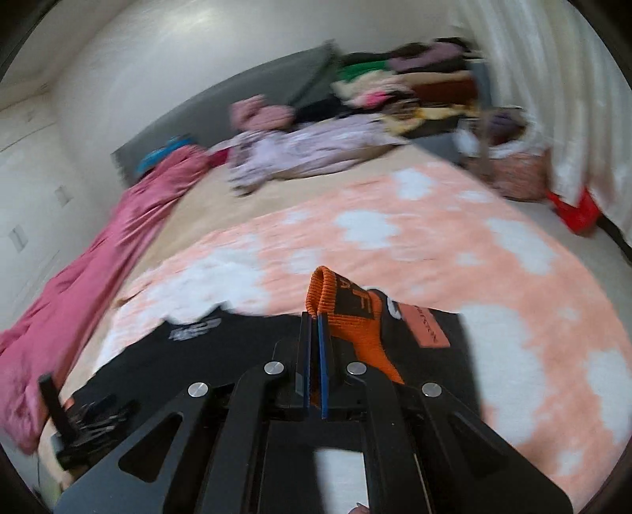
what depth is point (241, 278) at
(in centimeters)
43.2
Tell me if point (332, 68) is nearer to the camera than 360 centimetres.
Yep.
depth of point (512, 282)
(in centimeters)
23.3
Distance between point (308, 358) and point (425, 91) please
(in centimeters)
164.3
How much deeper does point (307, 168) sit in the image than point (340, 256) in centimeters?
32.7
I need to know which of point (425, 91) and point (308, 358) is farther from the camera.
point (425, 91)
